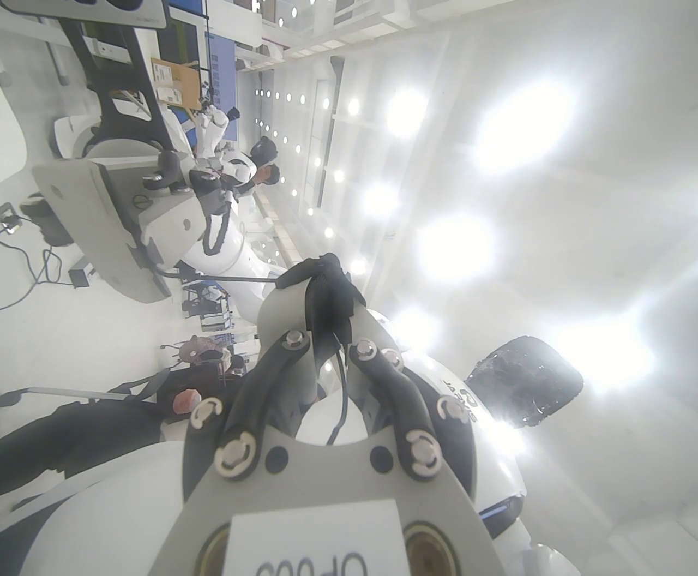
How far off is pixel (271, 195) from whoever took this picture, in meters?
7.35 m.
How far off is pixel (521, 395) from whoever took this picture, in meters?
0.50 m.
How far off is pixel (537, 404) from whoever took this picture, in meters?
0.49 m.
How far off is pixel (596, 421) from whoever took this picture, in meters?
2.51 m.
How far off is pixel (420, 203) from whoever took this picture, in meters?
4.22 m.
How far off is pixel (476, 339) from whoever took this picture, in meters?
3.51 m.
